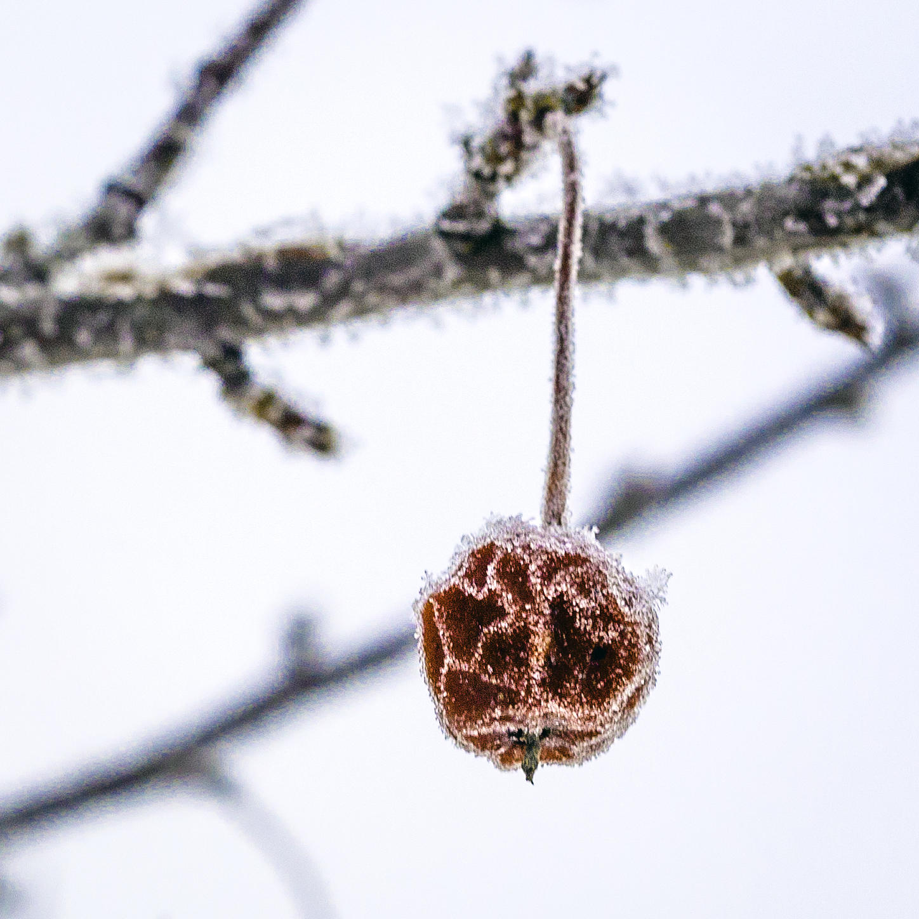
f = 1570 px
The shriveled crabapple at pixel 543,604 has a depth from the camera of 11.5 cm.
The estimate for the length of the shriveled crabapple at pixel 543,604 is 4.9 cm.
The real-world width of the shriveled crabapple at pixel 543,604 is close to 1.7 cm.
The physical length of the frost-covered stem at pixel 564,336 comes to roughly 2.9 cm.
